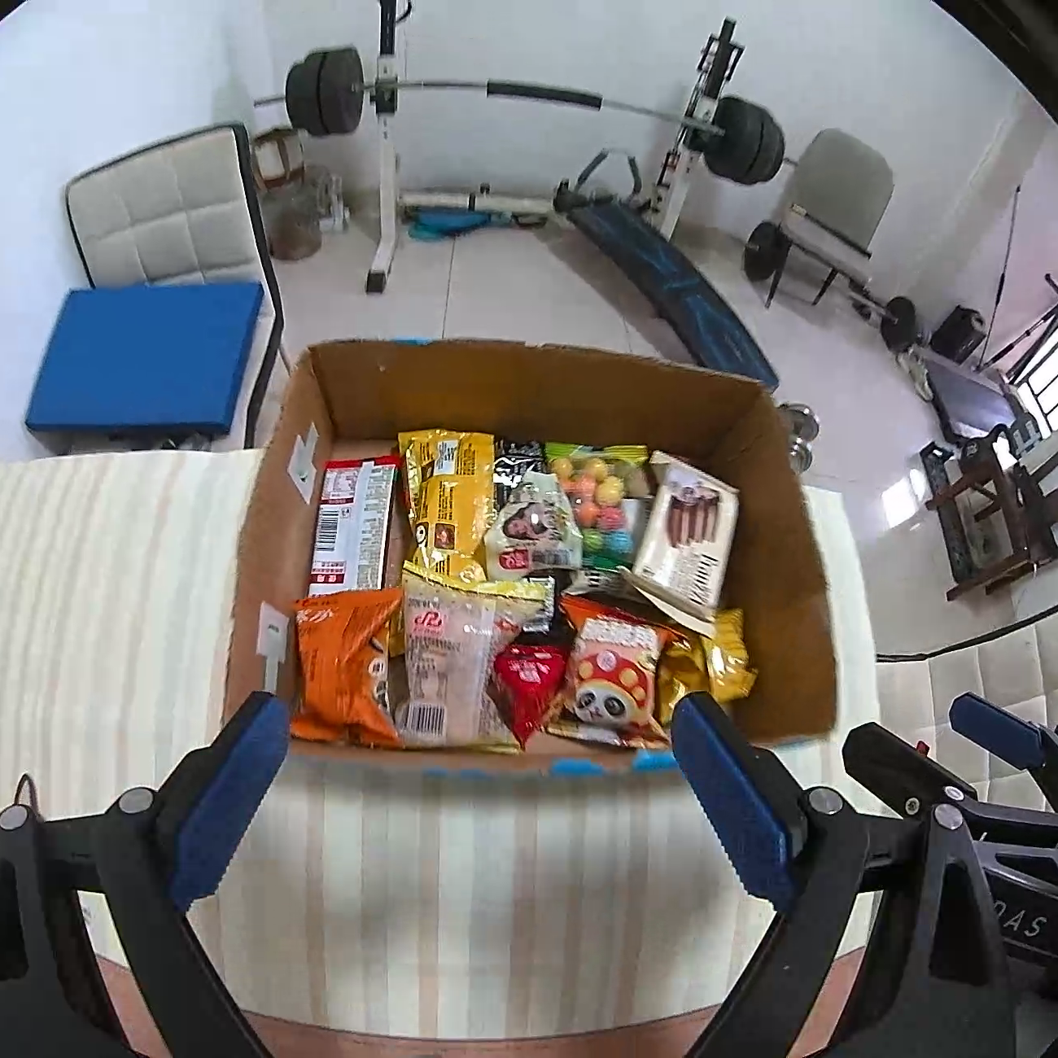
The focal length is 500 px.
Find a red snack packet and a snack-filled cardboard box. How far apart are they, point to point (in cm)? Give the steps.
Red snack packet: at (525, 674), depth ≈ 28.8 cm
Snack-filled cardboard box: at (353, 395), depth ≈ 33.3 cm
Gap in the image plane ≈ 21.6 cm
Depth gap = 33.3 − 28.8 = 4.5 cm
Distance = √(gap in the image plane² + depth gap²) = √(21.6² + 4.5²) = 22.1 cm
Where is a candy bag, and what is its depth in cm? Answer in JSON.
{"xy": [448, 468], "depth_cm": 33.4}
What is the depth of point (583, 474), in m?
0.332
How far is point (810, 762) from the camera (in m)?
0.303
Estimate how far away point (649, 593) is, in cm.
30.0
